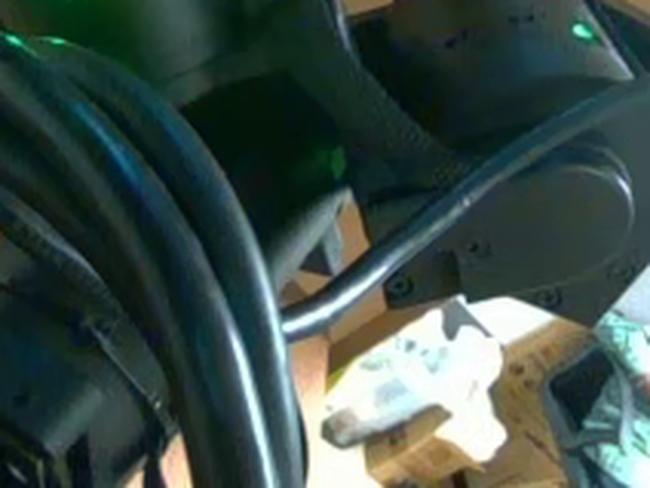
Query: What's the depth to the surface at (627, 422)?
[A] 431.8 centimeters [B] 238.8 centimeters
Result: [B]
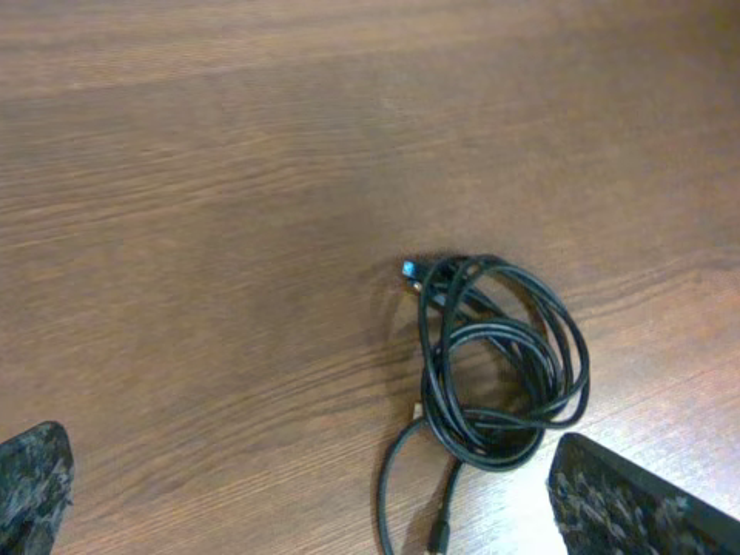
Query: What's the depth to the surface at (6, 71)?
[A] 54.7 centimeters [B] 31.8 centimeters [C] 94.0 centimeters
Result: [B]
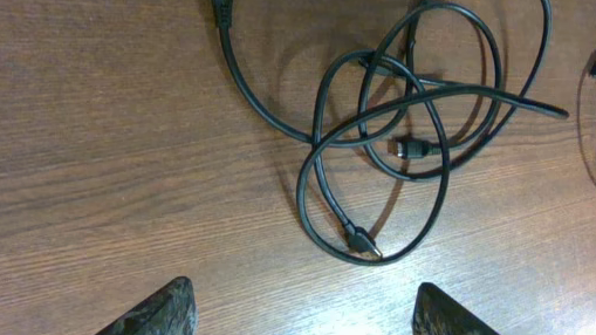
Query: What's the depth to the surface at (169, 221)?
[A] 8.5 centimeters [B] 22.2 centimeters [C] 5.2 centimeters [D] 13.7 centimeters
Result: [B]
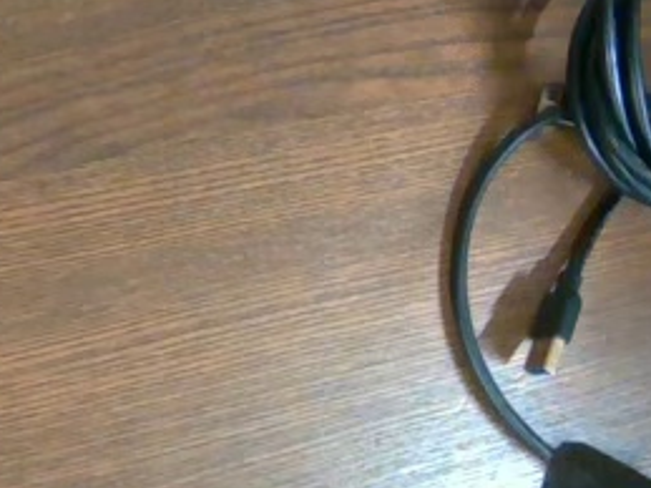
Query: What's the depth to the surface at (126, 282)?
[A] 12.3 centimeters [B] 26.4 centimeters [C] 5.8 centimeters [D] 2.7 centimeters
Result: [B]
